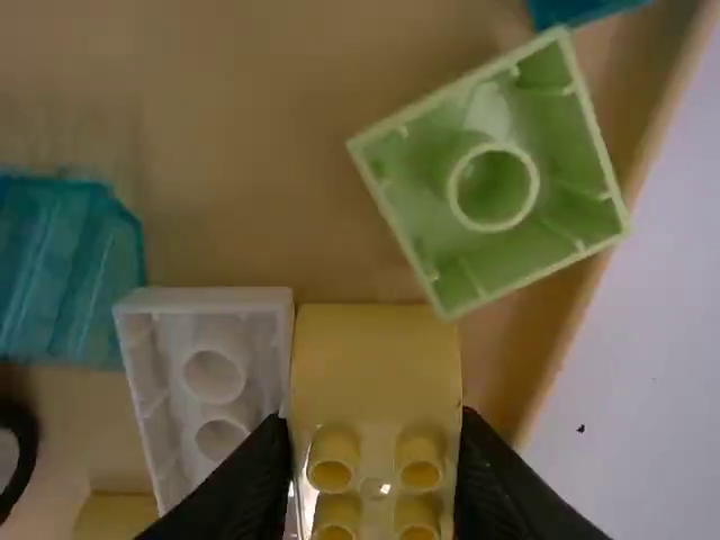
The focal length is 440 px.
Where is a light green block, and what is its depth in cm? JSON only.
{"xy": [488, 177], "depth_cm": 7.0}
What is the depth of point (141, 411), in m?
0.092
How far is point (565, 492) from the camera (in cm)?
12.0
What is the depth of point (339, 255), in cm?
9.1
